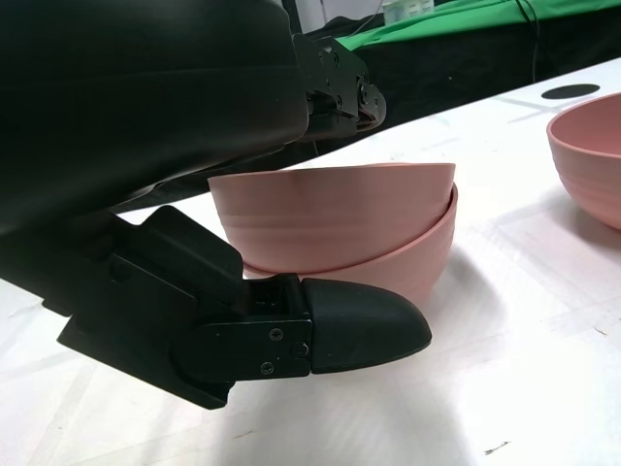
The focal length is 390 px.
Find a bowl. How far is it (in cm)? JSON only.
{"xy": [311, 220], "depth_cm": 13.4}
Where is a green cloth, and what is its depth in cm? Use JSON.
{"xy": [479, 16], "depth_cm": 74.3}
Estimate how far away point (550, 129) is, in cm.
21.4
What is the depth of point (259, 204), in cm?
13.6
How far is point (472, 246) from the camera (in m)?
0.243
